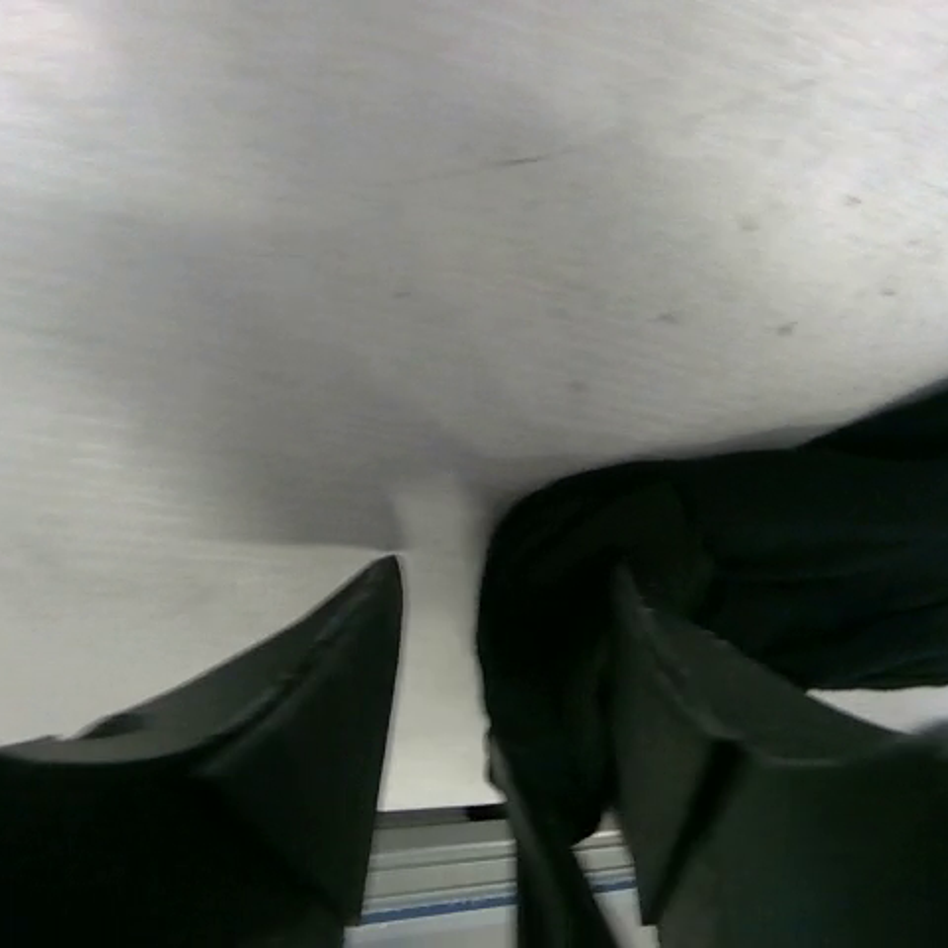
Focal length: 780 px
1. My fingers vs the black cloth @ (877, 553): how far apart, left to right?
I'd say 8.4 centimetres to the right.
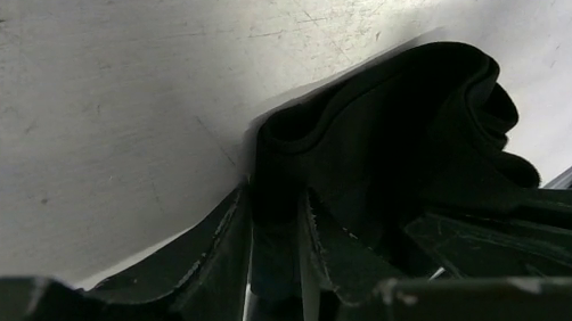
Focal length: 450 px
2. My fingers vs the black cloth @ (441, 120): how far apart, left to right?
I'd say 5.3 centimetres to the right.
